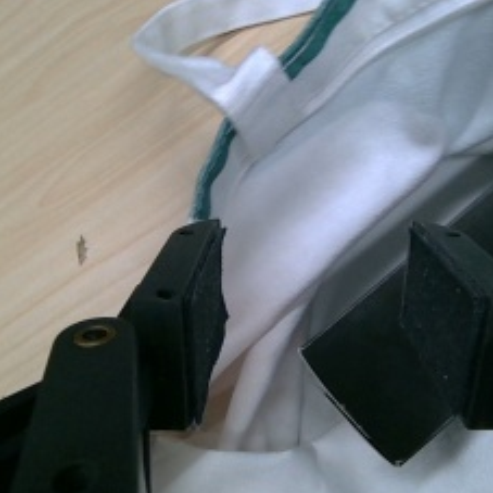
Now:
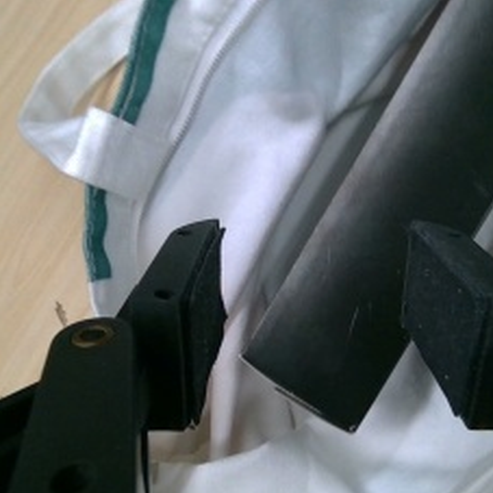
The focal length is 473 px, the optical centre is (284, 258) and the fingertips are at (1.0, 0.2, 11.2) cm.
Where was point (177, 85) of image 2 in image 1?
[335, 63]
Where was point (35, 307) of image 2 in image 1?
[56, 233]
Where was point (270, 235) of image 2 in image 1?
[354, 241]
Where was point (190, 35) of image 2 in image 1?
[367, 21]
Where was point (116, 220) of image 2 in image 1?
[229, 167]
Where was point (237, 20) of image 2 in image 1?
[419, 26]
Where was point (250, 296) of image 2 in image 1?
[311, 295]
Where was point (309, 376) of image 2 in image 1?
[368, 394]
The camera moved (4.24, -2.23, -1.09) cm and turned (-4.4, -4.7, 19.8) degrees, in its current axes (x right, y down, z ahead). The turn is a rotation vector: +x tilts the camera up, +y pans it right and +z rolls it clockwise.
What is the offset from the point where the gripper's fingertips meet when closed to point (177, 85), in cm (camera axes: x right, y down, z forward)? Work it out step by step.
Same point in image 1: (335, 63)
Lens distortion: small
With the camera's turn undone = (335, 63) rotated by (4.4, 4.7, -19.8) degrees = (298, 5)
Parallax in x = 298 - 177 = 121 px
Pixels from centre = 298 - 284 = 14 px
Depth = (focal length * move right - pixels from centre * move ahead) / parallax = (473 * 4.24 - 14 * (-1.09)) / 121 = (2005.52 - (-15.26)) / 121 = 2020.78 / 121 = 16.7 cm
Right of the camera = (x - centre x) * depth / focal length = (177 - 284) * 16.7 / 473 = -3.8 cm
Down from the camera = (y - centre y) * depth / focal length = (85 - 258) * 16.7 / 473 = -6.1 cm
From the fingertips = (right, down, depth) - fingertips = (-3.8, -6.1, 16.7) - (1.0, 0.2, 11.2) = (-4.8, -6.3, 5.5) cm
If I closed now, would that point be between the fingertips? no
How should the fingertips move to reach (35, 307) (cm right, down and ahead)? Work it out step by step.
Same point in image 1: (56, 233)
Lens distortion: small
With the camera's turn undone = (56, 233) rotated by (4.4, 4.7, -19.8) degrees = (100, 268)
Parallax in x = 100 - 35 = 65 px
Pixels from centre = 100 - 284 = -184 px
Depth = (focal length * move right - pixels from centre * move ahead) / parallax = (473 * 4.24 - (-184) * (-1.09)) / 65 = (2005.52 - 200.56) / 65 = 1804.96 / 65 = 27.8 cm
Right of the camera = (x - centre x) * depth / focal length = (35 - 284) * 27.8 / 473 = -14.6 cm
Down from the camera = (y - centre y) * depth / focal length = (307 - 258) * 27.8 / 473 = 2.9 cm
From the fingertips = (right, down, depth) - fingertips = (-14.6, 2.9, 27.8) - (1.0, 0.2, 11.2) = (-15.6, 2.7, 16.6) cm
If I closed now, would that point be between the fingertips? no
